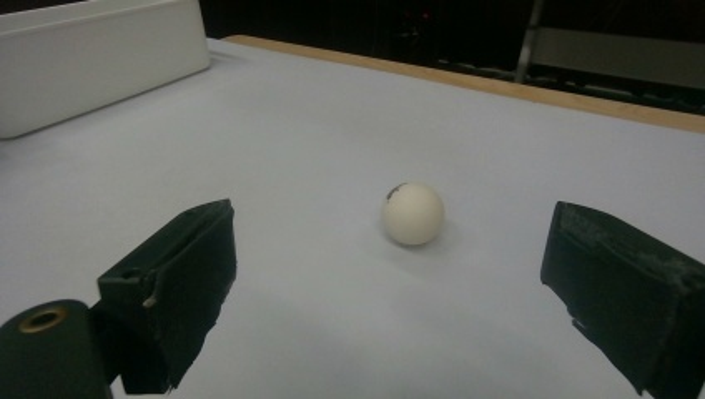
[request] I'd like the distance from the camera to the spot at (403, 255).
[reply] 23.6 cm
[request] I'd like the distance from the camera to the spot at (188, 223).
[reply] 7.7 cm
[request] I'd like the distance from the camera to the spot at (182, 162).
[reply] 33.2 cm
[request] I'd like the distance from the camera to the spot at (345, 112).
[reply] 40.3 cm
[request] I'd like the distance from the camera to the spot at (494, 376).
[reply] 17.4 cm
